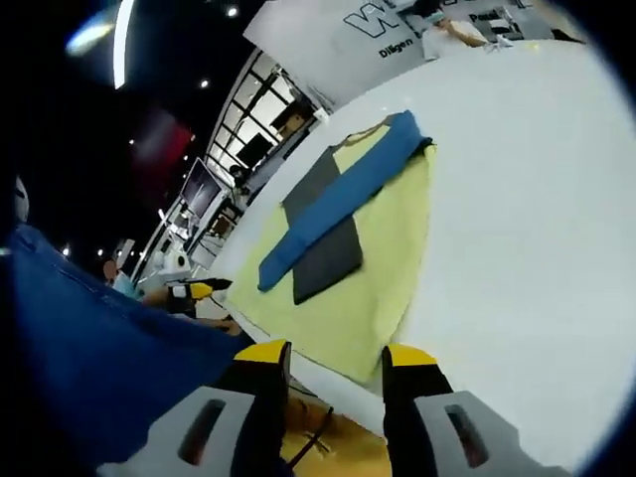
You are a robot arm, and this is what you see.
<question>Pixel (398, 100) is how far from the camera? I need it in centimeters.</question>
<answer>43.9 centimeters.</answer>
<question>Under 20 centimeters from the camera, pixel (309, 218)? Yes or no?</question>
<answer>No.</answer>
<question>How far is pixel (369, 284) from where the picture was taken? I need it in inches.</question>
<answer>6.5 inches.</answer>
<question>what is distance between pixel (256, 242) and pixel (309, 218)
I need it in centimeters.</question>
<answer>19.8 centimeters.</answer>
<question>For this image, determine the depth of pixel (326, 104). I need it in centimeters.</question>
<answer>236.9 centimeters.</answer>
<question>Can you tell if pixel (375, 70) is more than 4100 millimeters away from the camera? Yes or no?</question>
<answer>No.</answer>
